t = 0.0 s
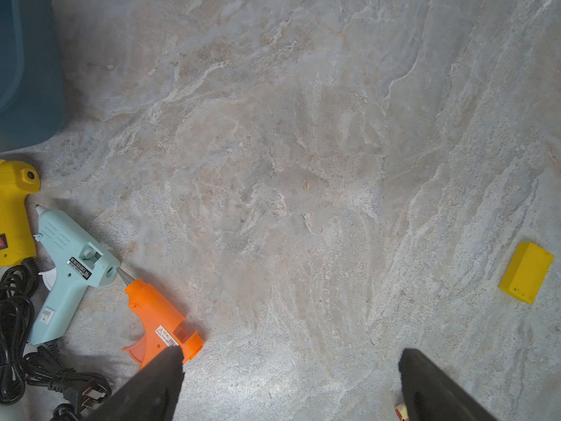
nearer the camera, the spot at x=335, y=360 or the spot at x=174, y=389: The spot at x=174, y=389
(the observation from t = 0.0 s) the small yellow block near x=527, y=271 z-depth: 10.1 inches
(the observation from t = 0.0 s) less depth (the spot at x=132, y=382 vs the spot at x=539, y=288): The spot at x=132, y=382
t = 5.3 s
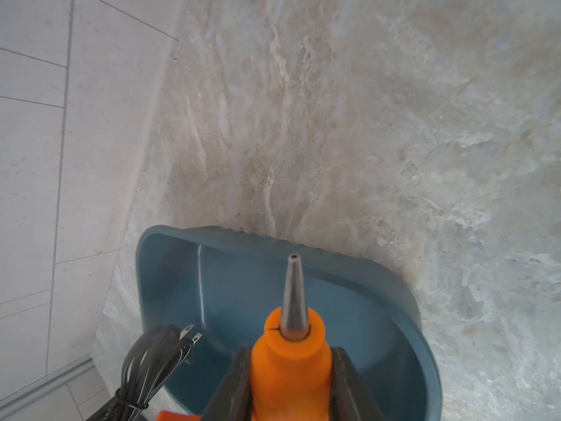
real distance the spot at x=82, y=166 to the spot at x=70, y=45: 5.0 inches
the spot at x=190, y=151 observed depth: 10.6 inches
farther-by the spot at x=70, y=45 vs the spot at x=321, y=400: 6.0 inches
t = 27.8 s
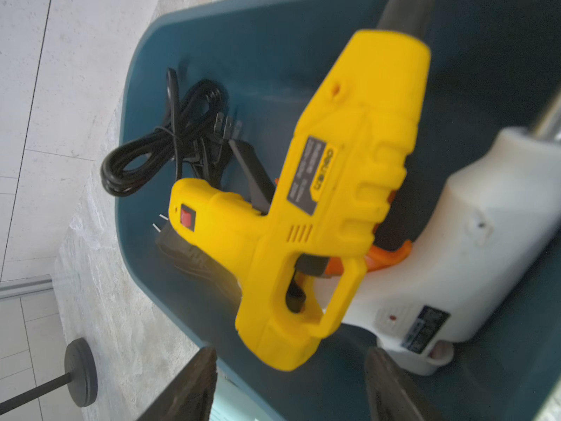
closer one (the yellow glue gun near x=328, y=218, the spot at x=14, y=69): The yellow glue gun near x=328, y=218
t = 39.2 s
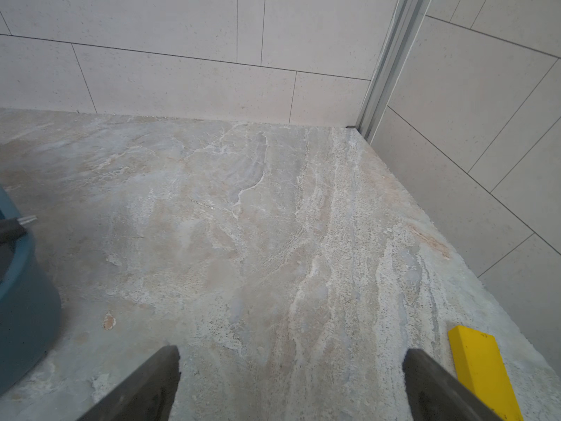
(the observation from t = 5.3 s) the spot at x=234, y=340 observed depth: 10.5 inches
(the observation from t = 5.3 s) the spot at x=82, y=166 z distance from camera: 11.8 inches
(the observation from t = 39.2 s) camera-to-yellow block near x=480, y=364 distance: 6.5 inches
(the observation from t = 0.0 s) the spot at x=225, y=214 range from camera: 11.6 inches
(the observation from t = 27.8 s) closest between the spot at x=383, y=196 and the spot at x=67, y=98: The spot at x=383, y=196
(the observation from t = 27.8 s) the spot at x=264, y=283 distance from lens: 3.5 inches
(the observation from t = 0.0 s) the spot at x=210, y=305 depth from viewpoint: 11.1 inches
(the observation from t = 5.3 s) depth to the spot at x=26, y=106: 9.2 inches
